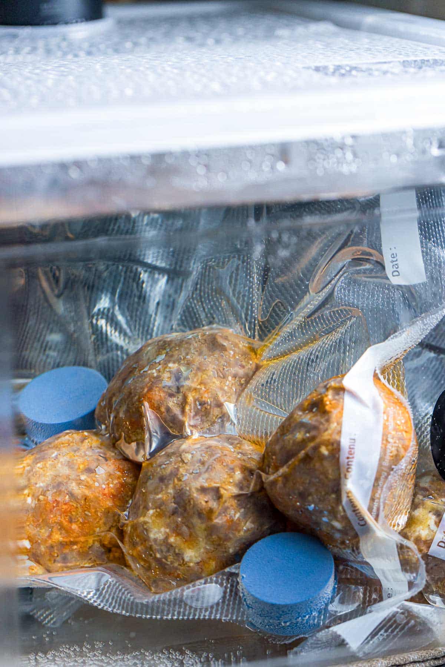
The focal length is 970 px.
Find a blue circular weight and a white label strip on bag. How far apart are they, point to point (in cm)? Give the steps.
Blue circular weight: at (287, 584), depth ≈ 38.4 cm
White label strip on bag: at (366, 467), depth ≈ 37.5 cm
Gap across the image ≈ 5.6 cm
Depth gap = 38.4 - 37.5 = 0.9 cm
Straight-line distance = √(gap across the image² + depth gap²) = √(5.6² + 0.9²) = 5.7 cm
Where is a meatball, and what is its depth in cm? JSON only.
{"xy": [319, 465], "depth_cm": 37.5}
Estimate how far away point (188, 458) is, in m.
0.408
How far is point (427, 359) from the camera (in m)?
0.475
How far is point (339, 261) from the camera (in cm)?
45.5
